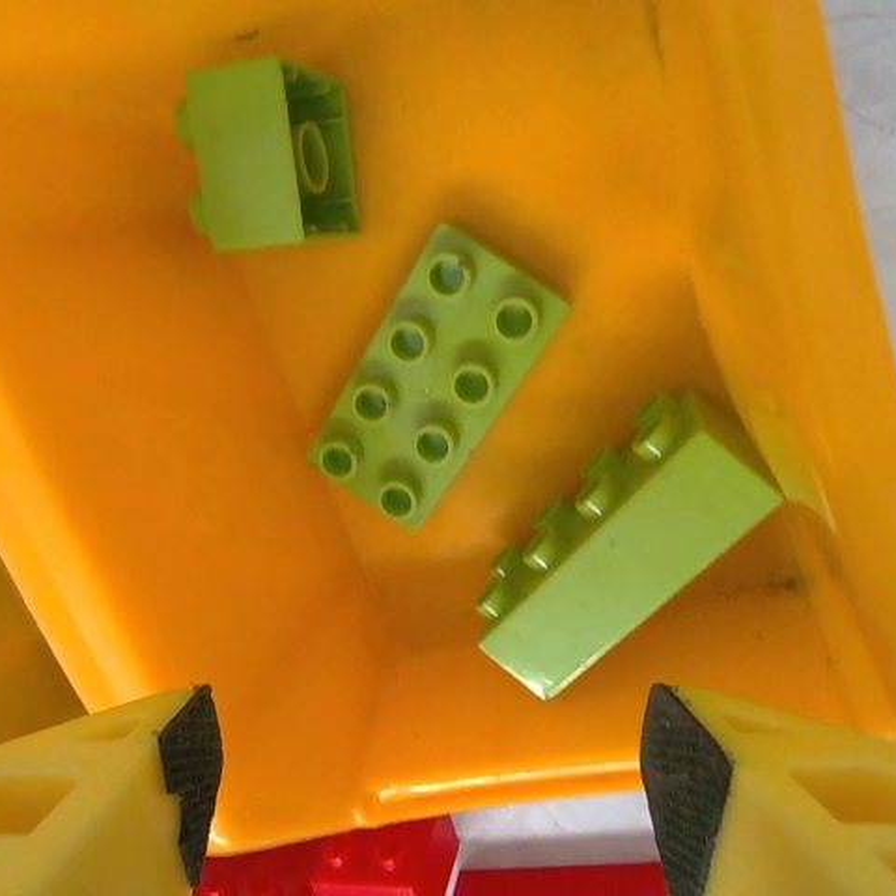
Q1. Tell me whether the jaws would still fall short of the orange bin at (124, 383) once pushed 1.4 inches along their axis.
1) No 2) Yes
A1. 2

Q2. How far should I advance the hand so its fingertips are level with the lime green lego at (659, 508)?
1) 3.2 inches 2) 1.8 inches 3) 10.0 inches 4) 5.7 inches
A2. 2

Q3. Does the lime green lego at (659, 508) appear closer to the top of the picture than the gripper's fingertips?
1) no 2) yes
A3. 2

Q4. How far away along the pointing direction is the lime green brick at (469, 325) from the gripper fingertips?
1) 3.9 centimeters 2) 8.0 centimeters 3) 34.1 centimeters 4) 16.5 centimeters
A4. 2

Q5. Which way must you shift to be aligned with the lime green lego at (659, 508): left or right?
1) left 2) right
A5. 2

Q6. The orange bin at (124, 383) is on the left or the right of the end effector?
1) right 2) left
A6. 2

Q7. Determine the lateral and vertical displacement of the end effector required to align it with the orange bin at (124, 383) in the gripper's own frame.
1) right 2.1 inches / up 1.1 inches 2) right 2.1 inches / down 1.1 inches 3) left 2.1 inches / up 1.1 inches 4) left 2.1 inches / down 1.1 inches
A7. 3

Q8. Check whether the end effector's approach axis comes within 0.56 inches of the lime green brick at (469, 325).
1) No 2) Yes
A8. 1

